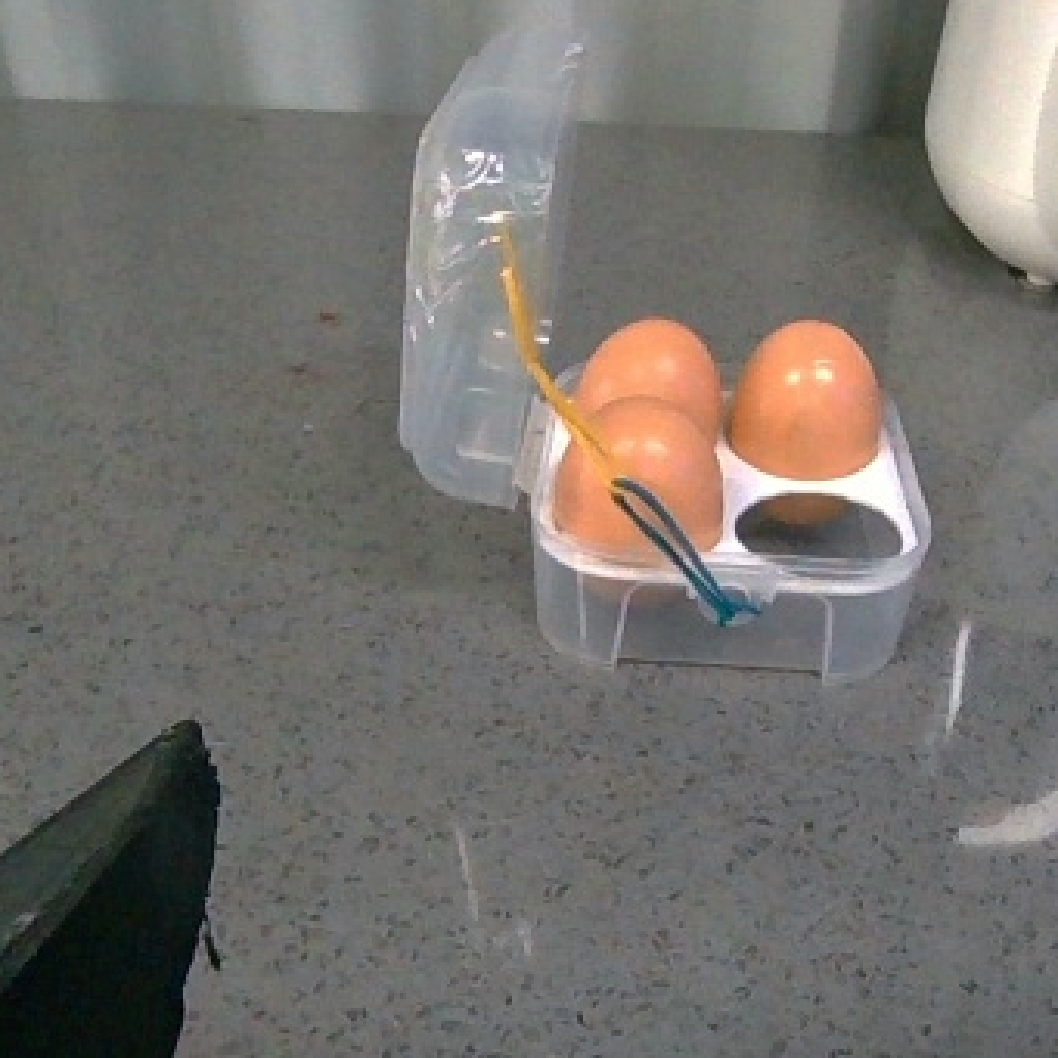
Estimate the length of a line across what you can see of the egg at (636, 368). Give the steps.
True span ≈ 3.7 cm
Edge pixels: (589, 358), (722, 388)
Apparent span = √((722 - 589)² + (388 - 358)²) = 136 px
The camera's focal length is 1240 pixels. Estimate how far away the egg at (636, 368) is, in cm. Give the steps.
Distance from the camera = focal length × true span / apparent span = 1240 × 3.7 / 136 = 33.7 cm
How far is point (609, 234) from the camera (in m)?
0.574
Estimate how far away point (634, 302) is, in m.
0.507
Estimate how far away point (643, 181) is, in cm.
64.5
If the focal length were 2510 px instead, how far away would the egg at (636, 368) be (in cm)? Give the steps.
Distance from the camera = focal length × true span / apparent span = 2510 × 3.7 / 136 = 68.3 cm
